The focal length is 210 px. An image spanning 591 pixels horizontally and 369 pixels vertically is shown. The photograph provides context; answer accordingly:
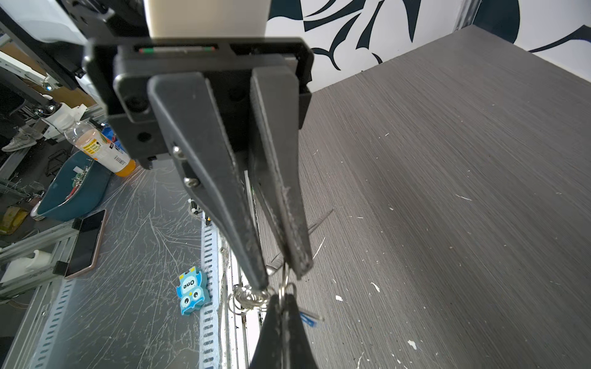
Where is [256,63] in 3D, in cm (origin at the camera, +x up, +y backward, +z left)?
(5.6, -10.0, 1.2)

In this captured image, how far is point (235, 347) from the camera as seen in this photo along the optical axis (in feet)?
1.088

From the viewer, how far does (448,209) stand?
1.162 ft

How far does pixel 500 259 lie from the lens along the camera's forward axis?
0.301 meters

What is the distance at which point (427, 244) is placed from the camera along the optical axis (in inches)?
13.23

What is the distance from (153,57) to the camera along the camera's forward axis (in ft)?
0.288

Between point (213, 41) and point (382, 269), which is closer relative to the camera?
point (213, 41)

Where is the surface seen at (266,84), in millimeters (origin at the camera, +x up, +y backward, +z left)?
(43, -93, 7)

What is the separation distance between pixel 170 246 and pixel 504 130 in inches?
28.48

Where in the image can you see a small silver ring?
(283,287)

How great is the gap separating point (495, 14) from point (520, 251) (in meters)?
0.616

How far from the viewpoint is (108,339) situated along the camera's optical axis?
394 mm

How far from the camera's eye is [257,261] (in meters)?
0.079

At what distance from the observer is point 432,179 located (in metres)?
0.388

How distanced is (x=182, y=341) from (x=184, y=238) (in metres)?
0.188

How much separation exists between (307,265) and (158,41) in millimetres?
111

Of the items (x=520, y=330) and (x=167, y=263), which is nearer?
(x=520, y=330)

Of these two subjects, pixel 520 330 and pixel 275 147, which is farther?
pixel 520 330
